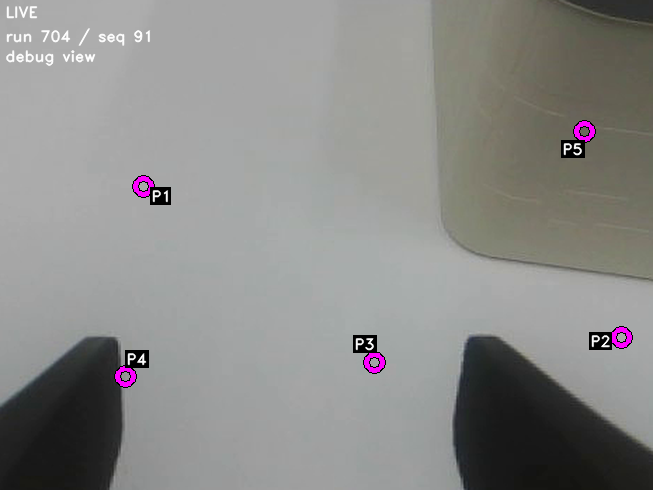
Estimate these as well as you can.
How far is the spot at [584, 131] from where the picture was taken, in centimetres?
35.9
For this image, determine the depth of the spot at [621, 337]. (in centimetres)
42.6
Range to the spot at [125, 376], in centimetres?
36.7
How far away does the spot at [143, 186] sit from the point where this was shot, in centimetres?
44.3
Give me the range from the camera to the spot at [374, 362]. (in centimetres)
39.3
